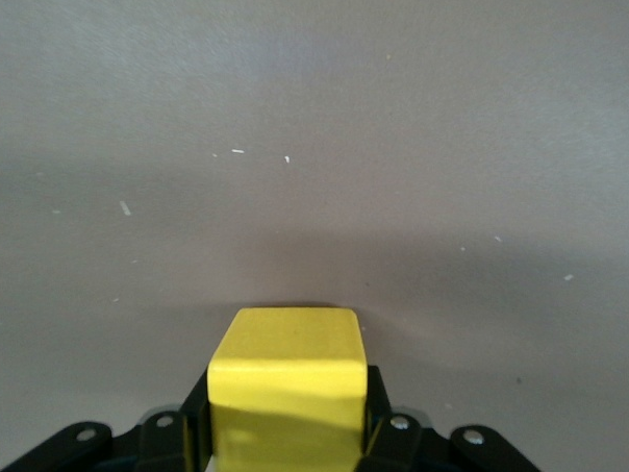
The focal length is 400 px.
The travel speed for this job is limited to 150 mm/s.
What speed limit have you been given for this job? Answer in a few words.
150 mm/s
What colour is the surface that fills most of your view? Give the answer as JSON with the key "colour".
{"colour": "grey"}
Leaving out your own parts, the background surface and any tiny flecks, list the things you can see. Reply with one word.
Block
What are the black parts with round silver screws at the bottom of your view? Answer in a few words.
Your gripper's fingers
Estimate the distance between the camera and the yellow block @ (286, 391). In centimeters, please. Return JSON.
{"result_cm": 12.5}
